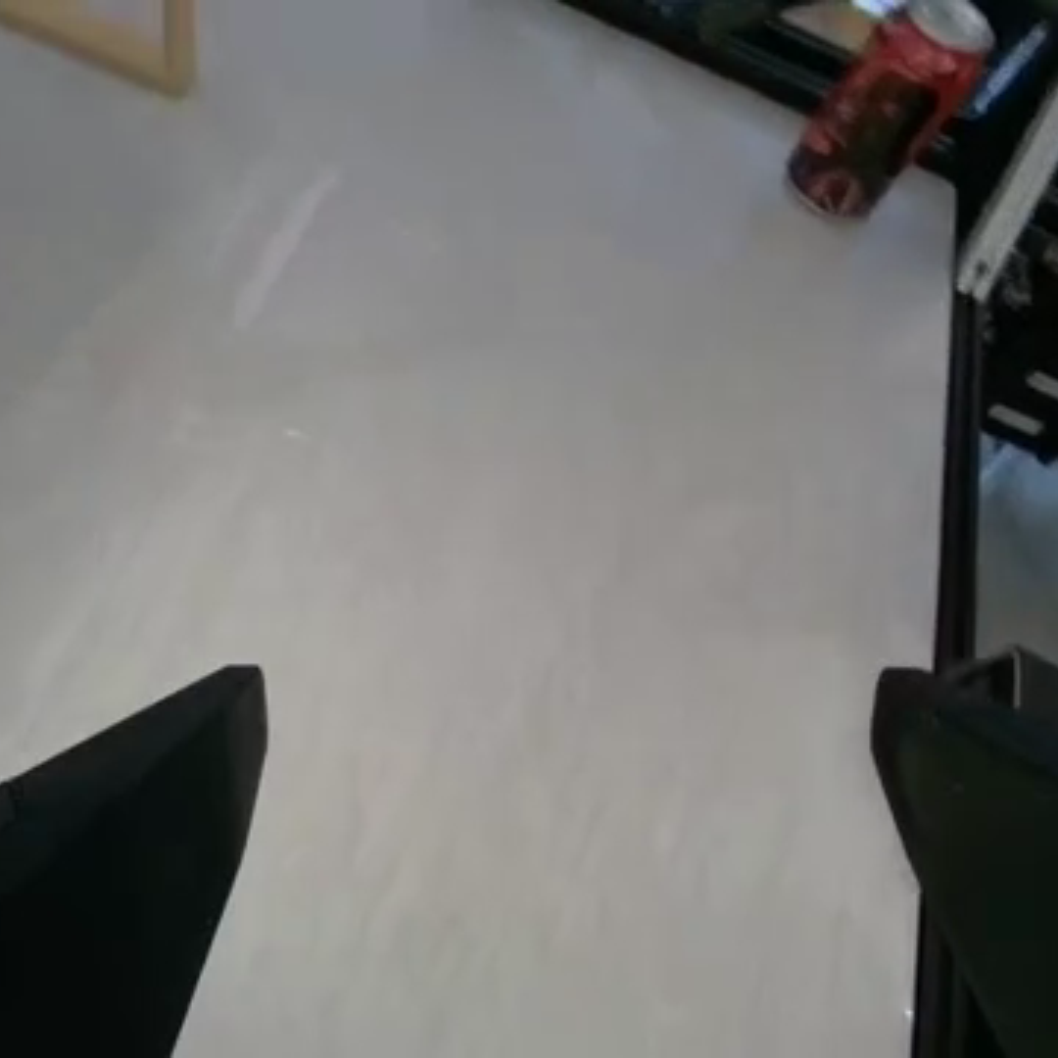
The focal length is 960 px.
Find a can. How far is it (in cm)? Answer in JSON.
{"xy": [912, 77], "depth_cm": 52.2}
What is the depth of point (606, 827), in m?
0.38
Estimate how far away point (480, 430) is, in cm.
45.9
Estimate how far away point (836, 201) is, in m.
0.59
